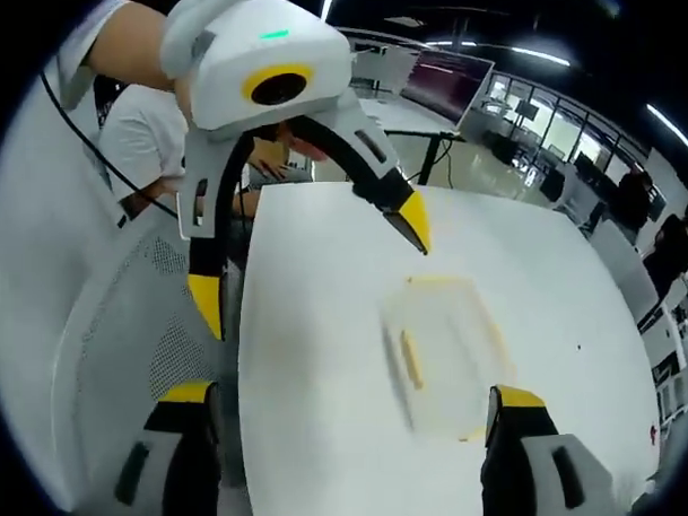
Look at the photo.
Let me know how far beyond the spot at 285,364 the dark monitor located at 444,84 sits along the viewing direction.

10.1 inches

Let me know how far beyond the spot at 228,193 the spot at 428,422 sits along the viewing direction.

3.2 inches

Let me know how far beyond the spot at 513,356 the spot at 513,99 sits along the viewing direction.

105.4 inches

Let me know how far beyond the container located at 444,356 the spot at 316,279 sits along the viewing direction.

2.7 inches

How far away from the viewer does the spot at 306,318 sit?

11.6 inches

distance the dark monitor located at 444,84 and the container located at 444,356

27.3 inches

